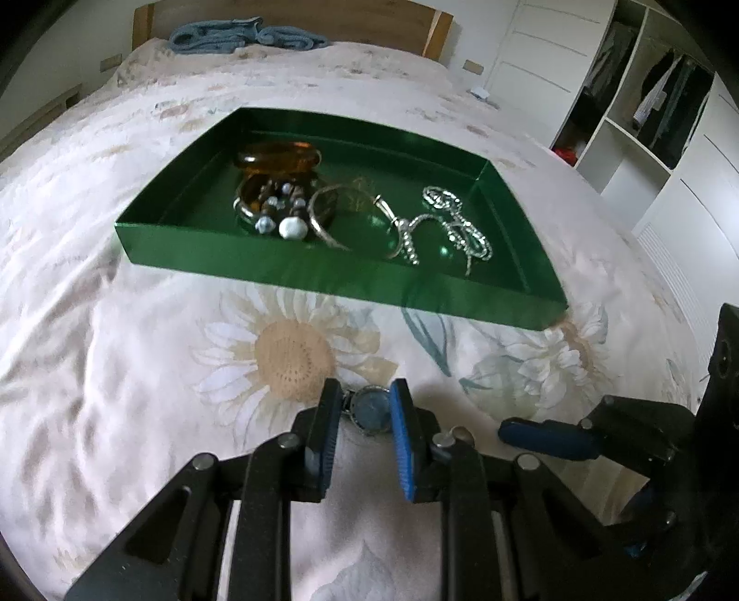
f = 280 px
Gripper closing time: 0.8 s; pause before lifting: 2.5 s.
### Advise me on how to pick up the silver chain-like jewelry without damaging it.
Grip it gently and lift it slowly so that it doesn't snag or tangle.

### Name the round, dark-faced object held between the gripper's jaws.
It is a small wristwatch.

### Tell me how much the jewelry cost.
Can't tell the price from the photo.

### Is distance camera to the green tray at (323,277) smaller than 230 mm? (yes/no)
yes

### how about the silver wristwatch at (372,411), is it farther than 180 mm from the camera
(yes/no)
no

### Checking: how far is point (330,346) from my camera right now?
138 mm

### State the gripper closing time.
0.8 s

